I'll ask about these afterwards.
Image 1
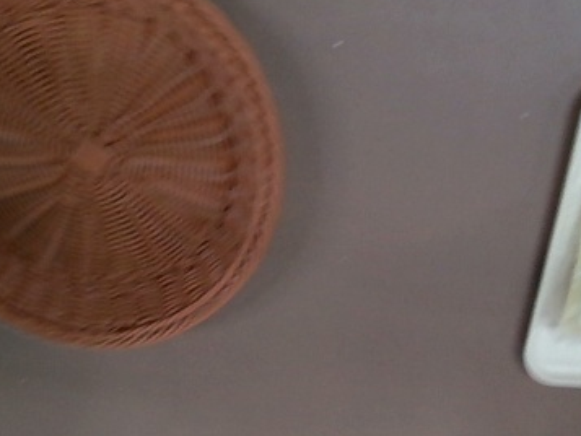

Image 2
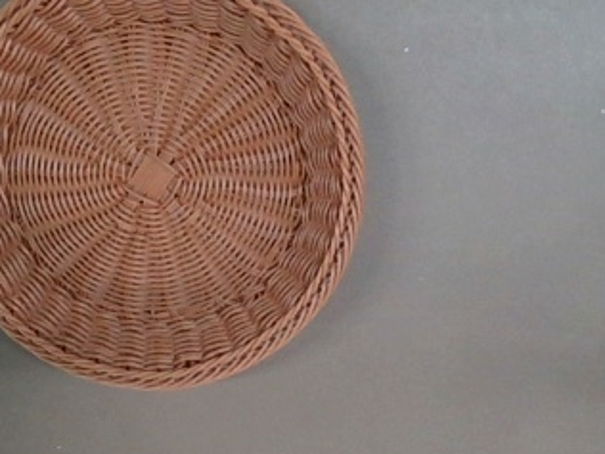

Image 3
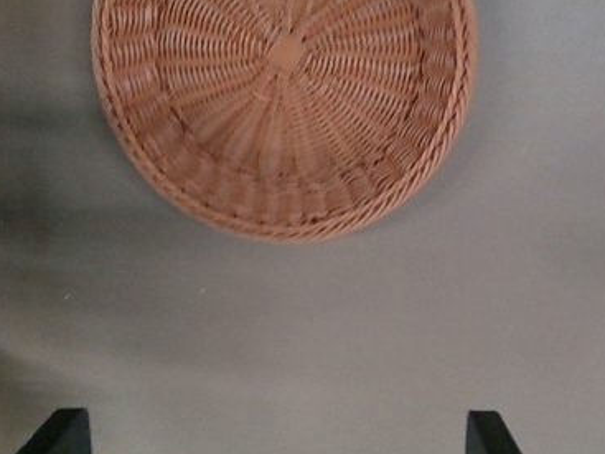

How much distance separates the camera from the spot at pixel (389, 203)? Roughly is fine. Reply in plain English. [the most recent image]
Along the camera's viewing axis, the spot at pixel (389, 203) is 51 centimeters out.

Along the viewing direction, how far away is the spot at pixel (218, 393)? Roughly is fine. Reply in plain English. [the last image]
The spot at pixel (218, 393) is at a depth of 65 centimeters.

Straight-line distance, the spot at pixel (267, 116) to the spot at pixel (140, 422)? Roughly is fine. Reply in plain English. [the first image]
From the spot at pixel (267, 116) to the spot at pixel (140, 422) it is 33 centimeters.

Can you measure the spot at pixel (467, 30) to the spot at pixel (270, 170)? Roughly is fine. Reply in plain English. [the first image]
A straight line from the spot at pixel (467, 30) to the spot at pixel (270, 170) would be 18 centimeters long.

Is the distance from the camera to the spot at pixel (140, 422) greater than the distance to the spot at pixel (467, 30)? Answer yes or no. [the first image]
yes

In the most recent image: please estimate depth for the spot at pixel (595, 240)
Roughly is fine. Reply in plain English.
The spot at pixel (595, 240) appears at a camera distance of 56 centimeters.

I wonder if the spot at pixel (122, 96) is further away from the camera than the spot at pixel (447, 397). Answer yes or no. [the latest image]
no

